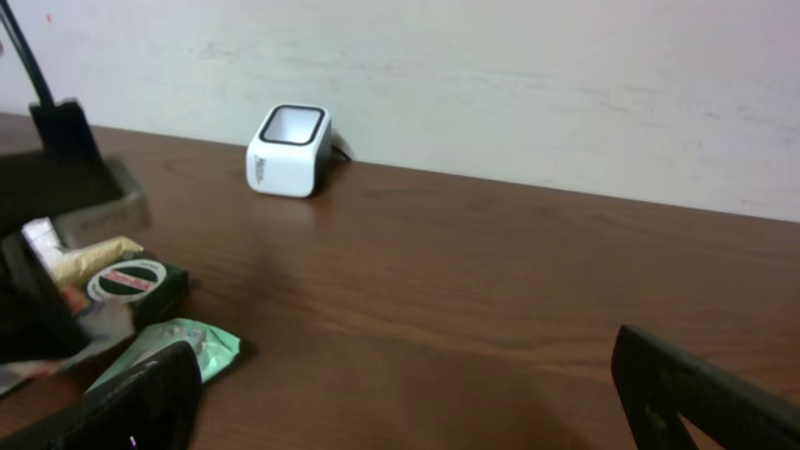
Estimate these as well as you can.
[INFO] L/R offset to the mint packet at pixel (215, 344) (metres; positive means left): +0.13
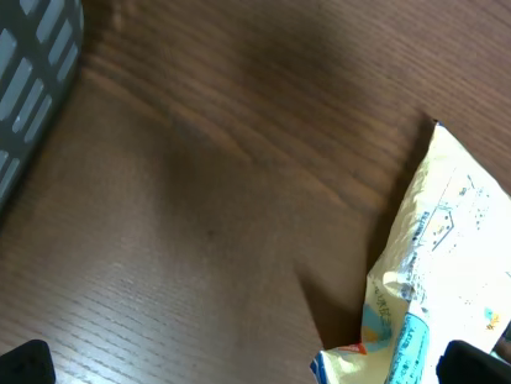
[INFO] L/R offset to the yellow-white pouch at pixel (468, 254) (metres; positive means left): -0.14
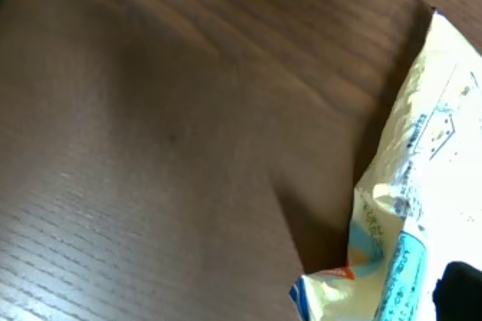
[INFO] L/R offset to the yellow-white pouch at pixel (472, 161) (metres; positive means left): -0.14
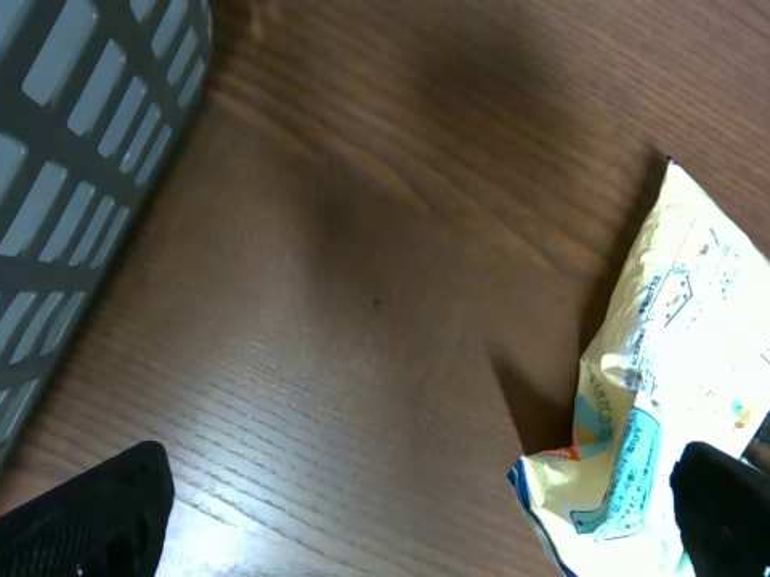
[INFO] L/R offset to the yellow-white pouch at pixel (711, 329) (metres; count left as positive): -0.14
